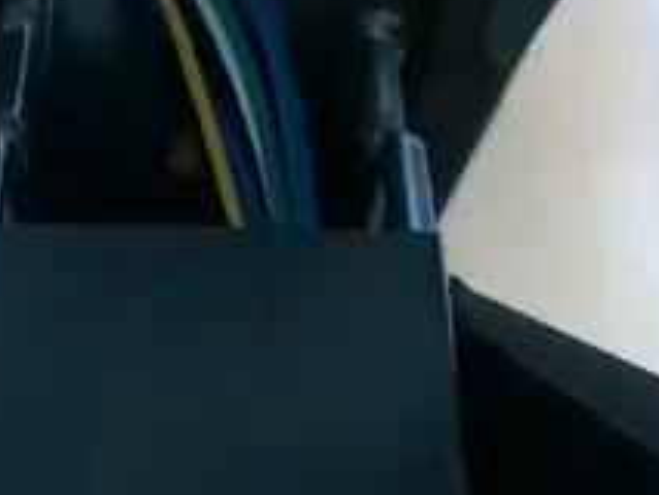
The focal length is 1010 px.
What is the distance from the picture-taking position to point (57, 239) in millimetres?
89

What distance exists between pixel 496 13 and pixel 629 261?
0.05 meters

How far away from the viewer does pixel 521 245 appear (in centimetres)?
15.9

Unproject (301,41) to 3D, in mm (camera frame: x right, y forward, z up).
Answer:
(-4, 133, 27)

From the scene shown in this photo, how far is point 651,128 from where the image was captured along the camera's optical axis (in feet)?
0.56

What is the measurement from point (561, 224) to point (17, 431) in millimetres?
100

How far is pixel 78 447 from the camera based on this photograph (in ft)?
0.28

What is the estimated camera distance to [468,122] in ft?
0.43

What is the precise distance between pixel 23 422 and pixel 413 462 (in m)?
0.03

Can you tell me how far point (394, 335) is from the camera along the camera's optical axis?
93 millimetres

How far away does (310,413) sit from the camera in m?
0.09

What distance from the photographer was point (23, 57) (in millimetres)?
111

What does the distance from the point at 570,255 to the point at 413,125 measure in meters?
0.04

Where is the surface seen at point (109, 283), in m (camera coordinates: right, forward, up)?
(-0.020, 0.089, -0.003)

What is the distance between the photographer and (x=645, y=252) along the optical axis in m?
0.16

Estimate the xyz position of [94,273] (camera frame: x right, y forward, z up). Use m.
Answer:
(-0.021, 0.089, -0.002)

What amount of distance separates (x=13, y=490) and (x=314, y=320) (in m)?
0.03
